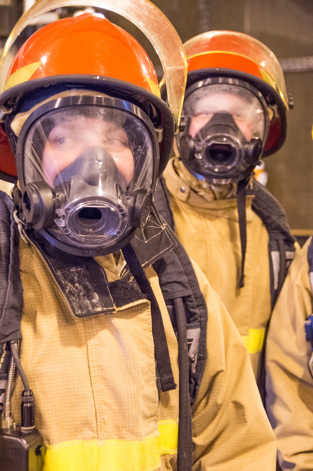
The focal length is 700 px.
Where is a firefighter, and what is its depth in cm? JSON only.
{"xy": [228, 181], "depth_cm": 141.7}
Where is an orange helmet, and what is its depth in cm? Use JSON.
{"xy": [244, 69], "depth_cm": 142.9}
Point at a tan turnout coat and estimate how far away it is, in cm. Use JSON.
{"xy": [223, 249], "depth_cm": 143.5}
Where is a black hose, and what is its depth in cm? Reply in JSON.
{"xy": [18, 365], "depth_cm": 96.7}
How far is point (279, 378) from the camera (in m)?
1.294
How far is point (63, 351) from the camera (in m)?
0.997
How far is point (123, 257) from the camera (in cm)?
108.9
